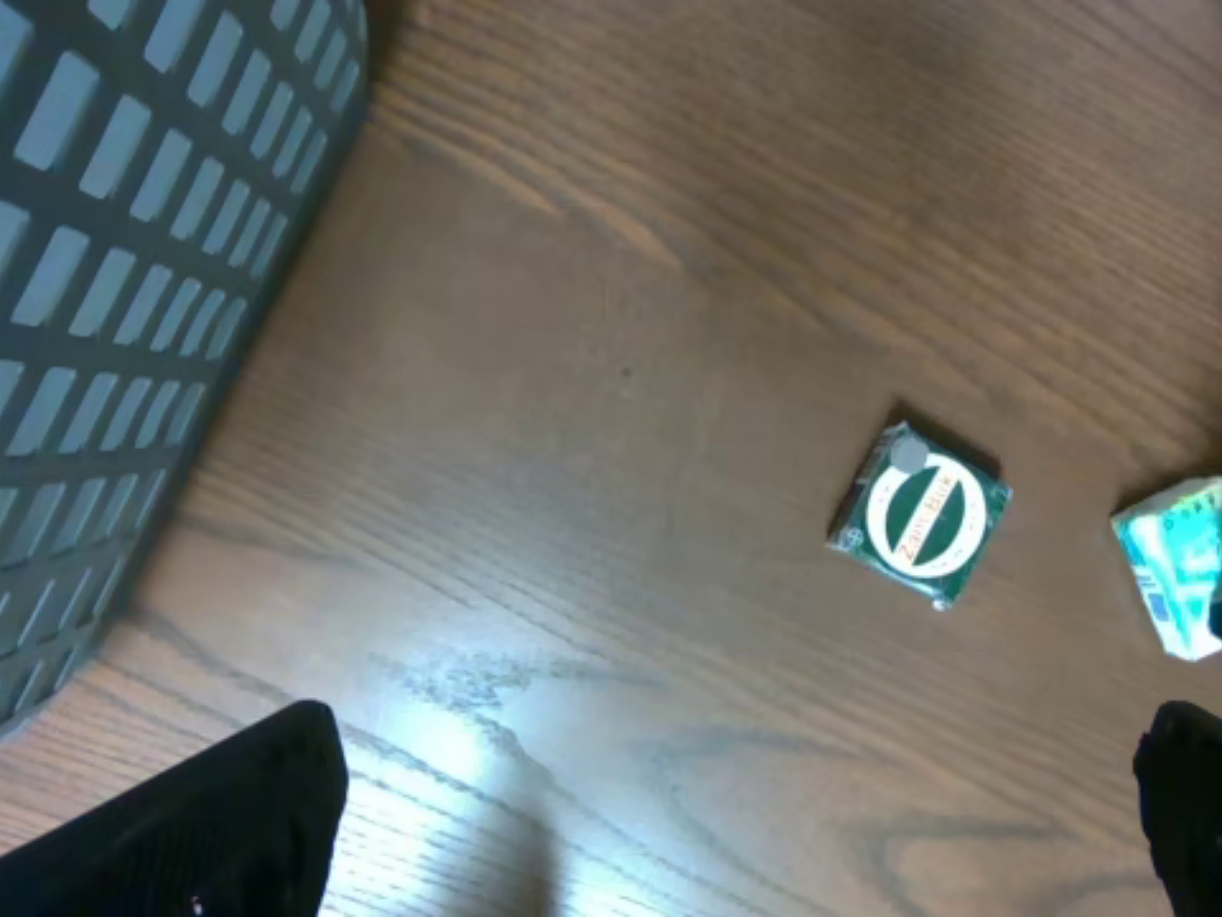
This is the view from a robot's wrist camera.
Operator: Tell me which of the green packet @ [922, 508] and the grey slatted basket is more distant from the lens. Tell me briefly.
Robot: That would be the green packet.
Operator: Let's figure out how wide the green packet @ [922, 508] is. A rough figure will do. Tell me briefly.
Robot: My estimate is 67 mm.
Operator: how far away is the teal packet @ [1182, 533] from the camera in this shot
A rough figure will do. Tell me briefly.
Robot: About 386 mm.
